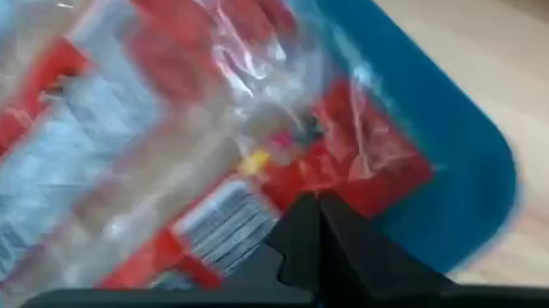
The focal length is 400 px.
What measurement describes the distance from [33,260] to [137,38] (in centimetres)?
9.0

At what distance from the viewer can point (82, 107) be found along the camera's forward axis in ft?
0.480

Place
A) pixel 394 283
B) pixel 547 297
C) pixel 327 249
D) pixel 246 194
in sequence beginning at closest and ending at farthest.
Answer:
1. pixel 547 297
2. pixel 394 283
3. pixel 327 249
4. pixel 246 194

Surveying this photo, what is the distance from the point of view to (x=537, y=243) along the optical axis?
145 mm

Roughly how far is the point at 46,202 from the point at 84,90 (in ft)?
0.144

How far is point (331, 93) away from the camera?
0.450ft

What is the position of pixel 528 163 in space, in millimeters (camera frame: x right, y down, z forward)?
(94, 3, 149)

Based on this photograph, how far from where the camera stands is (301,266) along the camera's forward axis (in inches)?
2.62

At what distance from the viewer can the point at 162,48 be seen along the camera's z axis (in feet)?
0.468

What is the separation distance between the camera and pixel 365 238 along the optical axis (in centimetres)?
7.7

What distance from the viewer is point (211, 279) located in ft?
0.428

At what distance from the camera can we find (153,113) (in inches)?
5.60

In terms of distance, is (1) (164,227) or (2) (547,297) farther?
(1) (164,227)

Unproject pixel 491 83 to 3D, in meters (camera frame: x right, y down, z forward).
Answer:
(0.084, -0.028, 0.155)

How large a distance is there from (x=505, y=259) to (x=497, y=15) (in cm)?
9.5

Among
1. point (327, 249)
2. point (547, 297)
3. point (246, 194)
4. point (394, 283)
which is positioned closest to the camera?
point (547, 297)

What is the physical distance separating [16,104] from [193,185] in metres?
0.081

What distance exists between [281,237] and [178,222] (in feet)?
0.224

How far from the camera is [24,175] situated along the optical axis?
15.0 cm

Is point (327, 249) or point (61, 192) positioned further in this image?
point (61, 192)

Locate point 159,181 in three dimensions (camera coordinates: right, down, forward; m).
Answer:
(-0.040, 0.010, 0.141)

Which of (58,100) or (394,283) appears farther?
(58,100)
